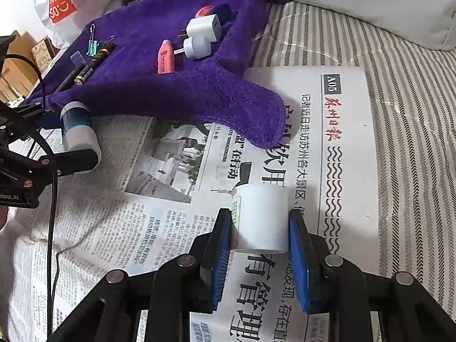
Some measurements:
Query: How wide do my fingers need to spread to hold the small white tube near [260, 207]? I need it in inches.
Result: About 1.0in.
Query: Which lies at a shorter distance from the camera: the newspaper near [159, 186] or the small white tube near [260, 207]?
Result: The small white tube.
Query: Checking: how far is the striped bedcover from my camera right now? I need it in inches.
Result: About 4.6in.
